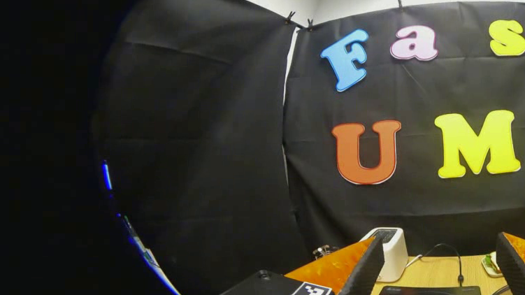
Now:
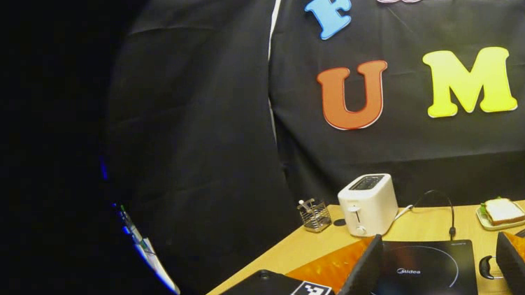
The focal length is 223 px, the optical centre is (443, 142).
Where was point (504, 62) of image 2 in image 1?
[509, 125]
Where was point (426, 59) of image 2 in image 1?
[437, 121]
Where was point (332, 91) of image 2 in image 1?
[347, 146]
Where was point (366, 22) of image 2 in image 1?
[381, 78]
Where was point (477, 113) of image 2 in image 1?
[483, 174]
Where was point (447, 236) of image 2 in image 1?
[456, 283]
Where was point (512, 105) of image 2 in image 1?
[516, 166]
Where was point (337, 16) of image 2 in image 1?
[353, 68]
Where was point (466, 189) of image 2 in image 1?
[472, 243]
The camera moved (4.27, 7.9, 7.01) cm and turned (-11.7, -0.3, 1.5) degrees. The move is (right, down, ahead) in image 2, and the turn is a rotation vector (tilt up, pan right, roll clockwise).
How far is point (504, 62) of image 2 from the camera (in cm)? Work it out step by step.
Match in image 1: (509, 125)
Lens distortion: too large to triangulate
Depth ≈ 79.7 cm
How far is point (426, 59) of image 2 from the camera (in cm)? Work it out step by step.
Match in image 1: (437, 121)
Lens distortion: too large to triangulate
Depth ≈ 80.7 cm
